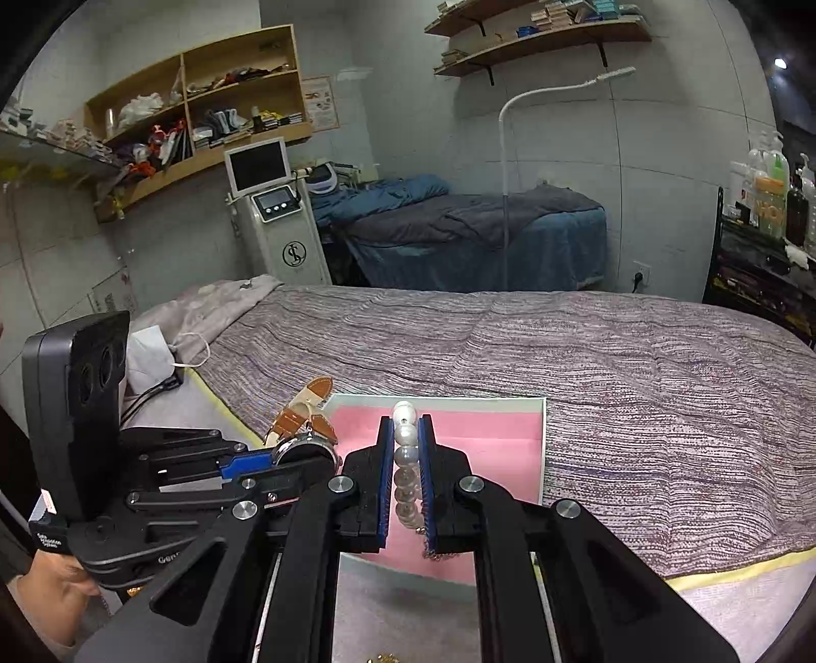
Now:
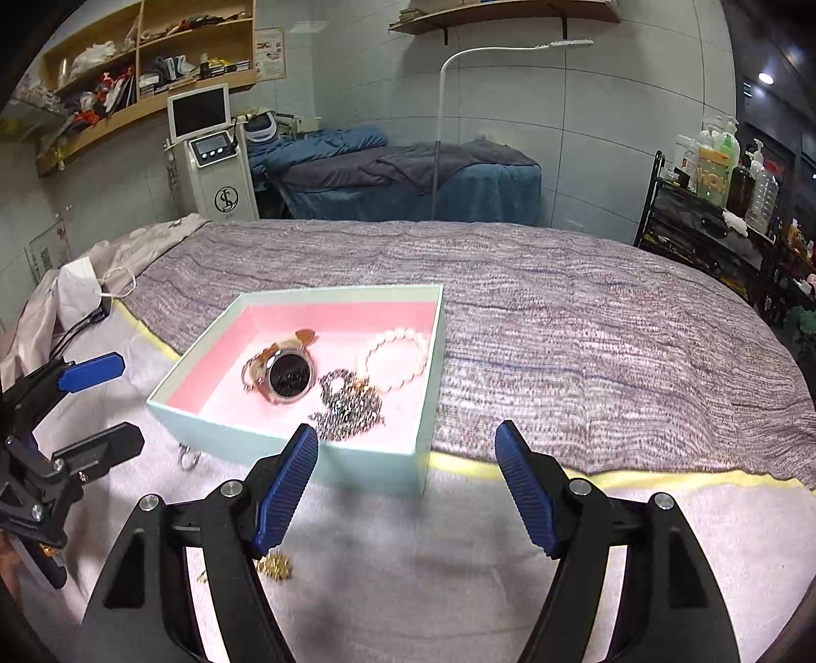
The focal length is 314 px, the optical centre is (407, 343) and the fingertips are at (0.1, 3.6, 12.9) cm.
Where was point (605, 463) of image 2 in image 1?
[680, 567]
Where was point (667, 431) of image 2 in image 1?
[736, 528]
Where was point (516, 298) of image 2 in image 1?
[609, 392]
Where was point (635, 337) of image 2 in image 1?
[716, 425]
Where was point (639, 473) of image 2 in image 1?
[707, 574]
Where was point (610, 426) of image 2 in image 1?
[688, 529]
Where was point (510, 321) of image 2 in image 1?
[604, 419]
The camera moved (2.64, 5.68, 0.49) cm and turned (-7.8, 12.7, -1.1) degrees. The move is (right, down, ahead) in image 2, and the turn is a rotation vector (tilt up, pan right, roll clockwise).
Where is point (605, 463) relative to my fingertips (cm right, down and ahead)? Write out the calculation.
In image 1: (680, 567)
Lens distortion: too large to triangulate
Depth ≈ 14.5 cm
Right of the camera ≈ 11.4 cm
Down from the camera ≈ 6.9 cm
From the fingertips = (right, down, depth) - fingertips = (11.4, 6.9, 14.5) - (0.1, 3.6, 12.9) = (11.3, 3.3, 1.6) cm
If I closed now, would that point be between the fingertips? no
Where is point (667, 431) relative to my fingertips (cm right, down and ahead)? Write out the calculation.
In image 1: (736, 528)
Lens distortion: too large to triangulate
Depth ≈ 15.0 cm
Right of the camera ≈ 17.5 cm
Down from the camera ≈ 5.9 cm
From the fingertips = (right, down, depth) - fingertips = (17.5, 5.9, 15.0) - (0.1, 3.6, 12.9) = (17.4, 2.3, 2.1) cm
If I closed now, would that point be between the fingertips? no
